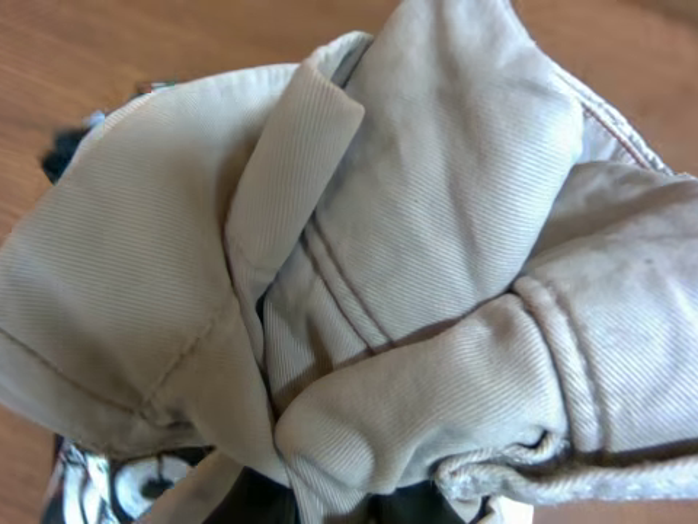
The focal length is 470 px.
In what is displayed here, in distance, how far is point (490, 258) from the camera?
8.3 cm

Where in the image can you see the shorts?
[380,262]

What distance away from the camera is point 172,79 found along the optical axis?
32.4 centimetres

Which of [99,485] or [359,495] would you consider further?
[99,485]

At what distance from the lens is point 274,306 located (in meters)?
0.089

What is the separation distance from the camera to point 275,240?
84 mm

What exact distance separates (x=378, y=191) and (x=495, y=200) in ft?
0.067

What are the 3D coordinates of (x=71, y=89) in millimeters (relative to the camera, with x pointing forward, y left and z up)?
(318, 190, 118)

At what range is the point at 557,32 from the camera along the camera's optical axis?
0.356m

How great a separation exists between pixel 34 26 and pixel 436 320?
0.380 m

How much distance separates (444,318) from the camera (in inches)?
3.28

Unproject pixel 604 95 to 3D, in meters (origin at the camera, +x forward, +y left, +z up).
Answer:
(0.349, -0.188, 0.123)

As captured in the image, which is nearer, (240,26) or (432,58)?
(432,58)

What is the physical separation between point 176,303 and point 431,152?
0.054 meters

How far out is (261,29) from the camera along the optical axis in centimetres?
33.6

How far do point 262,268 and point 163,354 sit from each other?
0.079 feet

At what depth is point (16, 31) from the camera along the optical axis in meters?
0.323

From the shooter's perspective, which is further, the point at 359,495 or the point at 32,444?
the point at 32,444
